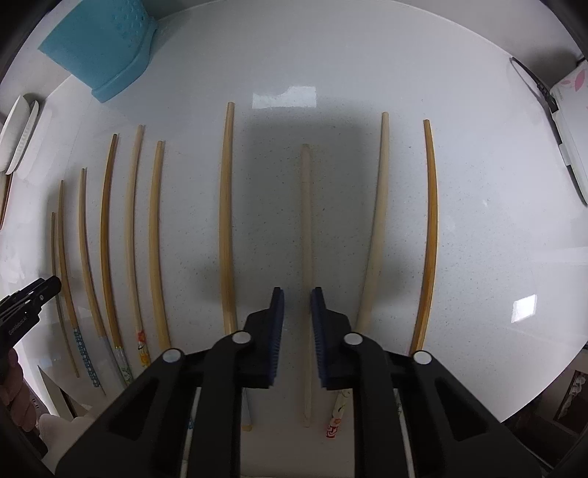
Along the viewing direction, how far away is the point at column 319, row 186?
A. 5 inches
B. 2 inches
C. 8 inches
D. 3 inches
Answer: A
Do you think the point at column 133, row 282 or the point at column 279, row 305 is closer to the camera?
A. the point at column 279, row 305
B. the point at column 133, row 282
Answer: A
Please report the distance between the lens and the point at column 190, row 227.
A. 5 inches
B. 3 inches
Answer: A
